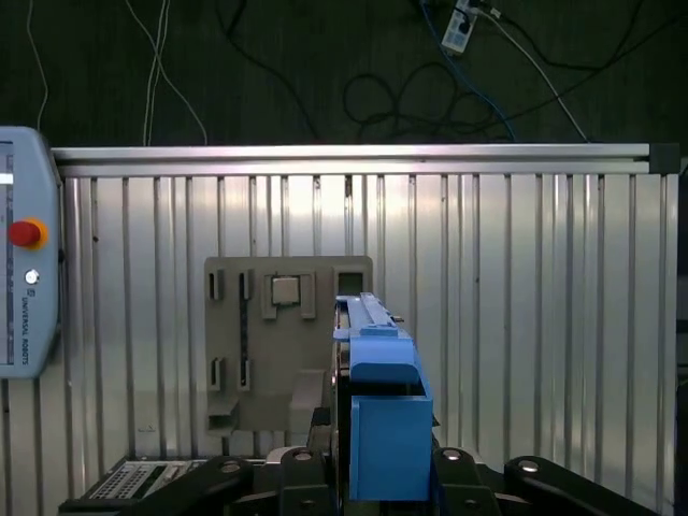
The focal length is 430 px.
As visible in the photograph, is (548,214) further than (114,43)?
No

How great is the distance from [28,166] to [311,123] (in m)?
0.976

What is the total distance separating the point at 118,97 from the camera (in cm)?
136.7

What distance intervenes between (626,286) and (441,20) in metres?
1.151

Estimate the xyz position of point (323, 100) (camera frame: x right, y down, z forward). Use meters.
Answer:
(-0.059, -0.520, 1.362)

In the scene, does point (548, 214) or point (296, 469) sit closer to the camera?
point (296, 469)

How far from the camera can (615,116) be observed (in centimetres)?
137.5

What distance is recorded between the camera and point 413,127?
1369 millimetres

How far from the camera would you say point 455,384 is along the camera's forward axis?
0.541 meters

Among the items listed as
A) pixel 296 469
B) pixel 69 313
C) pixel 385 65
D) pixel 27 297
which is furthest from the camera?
pixel 385 65

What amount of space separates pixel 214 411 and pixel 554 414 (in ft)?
1.397

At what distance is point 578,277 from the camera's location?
0.539 m

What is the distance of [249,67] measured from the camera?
135.7 centimetres

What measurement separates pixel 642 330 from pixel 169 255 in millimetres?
610

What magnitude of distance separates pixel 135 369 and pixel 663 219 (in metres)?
0.697

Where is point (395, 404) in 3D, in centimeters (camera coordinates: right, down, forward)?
(1.4, 3.7, 11.0)

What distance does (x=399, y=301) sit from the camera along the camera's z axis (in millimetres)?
539

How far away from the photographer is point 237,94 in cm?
136.1

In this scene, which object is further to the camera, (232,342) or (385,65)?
(385,65)

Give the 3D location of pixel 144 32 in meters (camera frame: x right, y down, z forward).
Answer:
(-0.633, -0.740, 1.357)

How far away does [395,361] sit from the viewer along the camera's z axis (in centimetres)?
11.3

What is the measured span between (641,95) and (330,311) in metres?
1.438

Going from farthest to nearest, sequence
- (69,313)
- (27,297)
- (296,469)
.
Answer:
(69,313) → (27,297) → (296,469)
